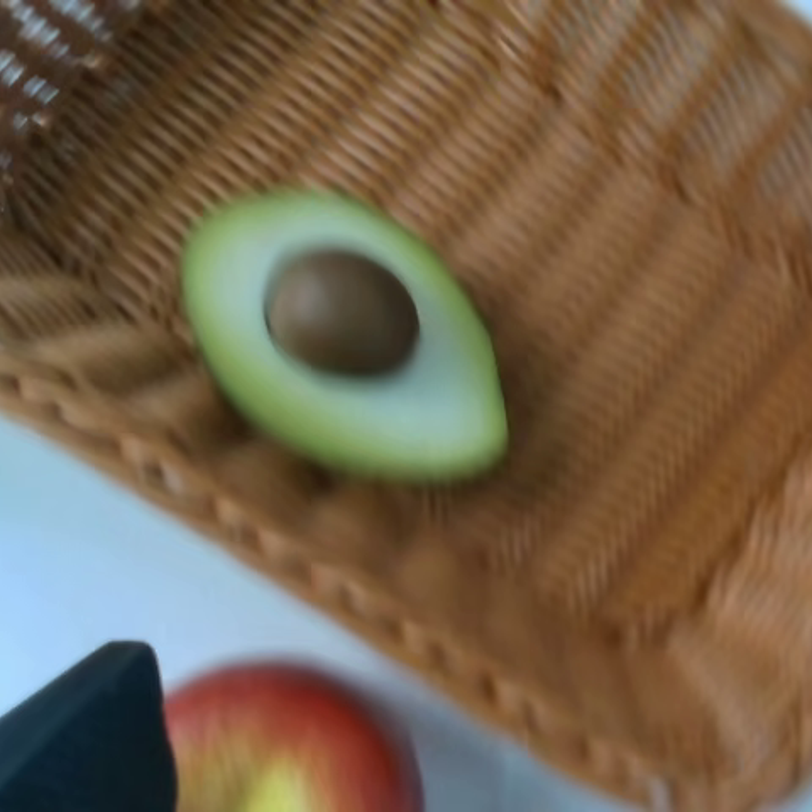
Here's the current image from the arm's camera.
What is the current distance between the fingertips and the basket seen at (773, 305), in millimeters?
211 millimetres.
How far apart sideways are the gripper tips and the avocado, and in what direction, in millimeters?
48 millimetres left.
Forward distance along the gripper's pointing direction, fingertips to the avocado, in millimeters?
135 millimetres.
